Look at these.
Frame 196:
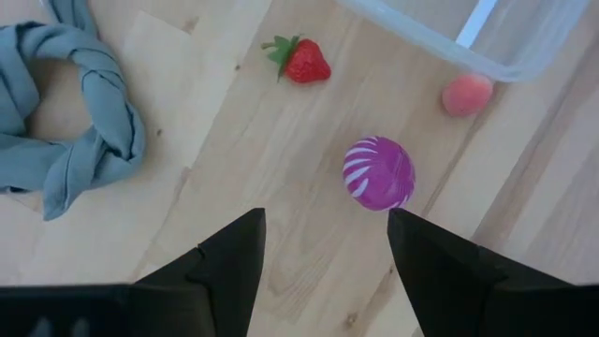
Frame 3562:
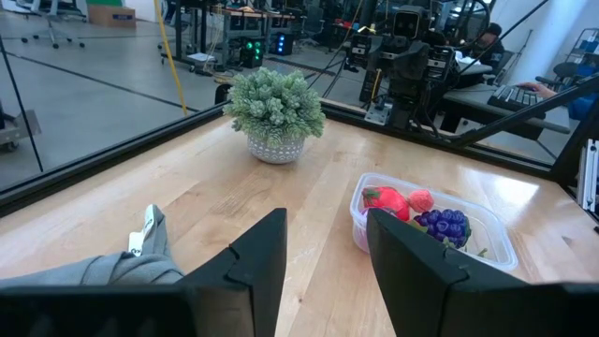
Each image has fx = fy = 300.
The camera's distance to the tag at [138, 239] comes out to 291 millimetres.
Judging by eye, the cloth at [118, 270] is 236 millimetres from the camera.
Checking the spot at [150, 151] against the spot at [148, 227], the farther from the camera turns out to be the spot at [150, 151].
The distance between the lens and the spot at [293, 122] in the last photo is 432 millimetres.
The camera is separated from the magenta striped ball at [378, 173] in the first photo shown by 203 millimetres.
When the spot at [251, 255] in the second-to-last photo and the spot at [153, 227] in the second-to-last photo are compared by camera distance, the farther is the spot at [153, 227] in the second-to-last photo.
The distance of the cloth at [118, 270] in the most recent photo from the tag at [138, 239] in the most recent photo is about 57 millimetres.
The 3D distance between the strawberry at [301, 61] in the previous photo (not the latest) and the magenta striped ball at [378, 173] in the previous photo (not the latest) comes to 96 millimetres.
